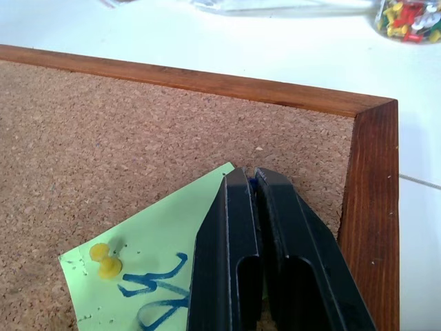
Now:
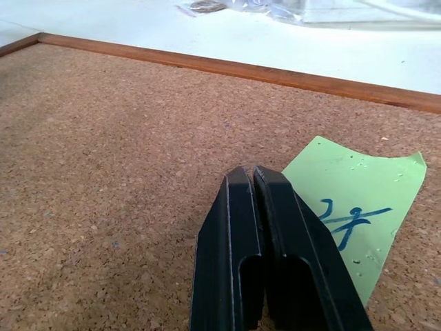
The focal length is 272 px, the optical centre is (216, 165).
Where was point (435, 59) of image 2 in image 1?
[347, 43]
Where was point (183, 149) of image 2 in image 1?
[42, 178]
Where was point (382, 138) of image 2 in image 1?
[257, 148]
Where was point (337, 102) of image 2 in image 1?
[225, 105]
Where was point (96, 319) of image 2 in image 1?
out of view
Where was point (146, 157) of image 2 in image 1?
[0, 191]
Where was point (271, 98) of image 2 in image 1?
[156, 106]
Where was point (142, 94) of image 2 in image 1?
[21, 110]
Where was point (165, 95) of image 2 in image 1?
[45, 109]
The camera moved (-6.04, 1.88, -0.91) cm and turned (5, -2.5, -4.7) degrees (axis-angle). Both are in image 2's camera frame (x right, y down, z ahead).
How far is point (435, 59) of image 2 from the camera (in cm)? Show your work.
In image 1: (347, 43)
Lens distortion: small
Corrected for the turn = (347, 43) rotated by (-5, 2.5, 4.7) degrees = (366, 79)
Parallax in x = 366 − 435 = -69 px
Pixels from centre = 366 − 216 = 150 px
Depth = (focal length × move right − pixels from centre × move ahead) / parallax = (272 × (-6.04) − 150 × (-0.91)) / (-69) = (-1642.88 − (-136.5)) / (-69) = -1506.38 / (-69) = 21.8 cm
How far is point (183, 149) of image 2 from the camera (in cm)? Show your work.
In image 1: (42, 178)
Lens distortion: small
Corrected for the turn = (42, 178) rotated by (-5, 2.5, 4.7) degrees = (56, 188)
Parallax in x = 56 − 183 = -127 px
Pixels from centre = 56 − 216 = -160 px
Depth = (focal length × move right − pixels from centre × move ahead) / parallax = (272 × (-6.04) − (-160) × (-0.91)) / (-127) = (-1642.88 − 145.6) / (-127) = -1788.48 / (-127) = 14.1 cm
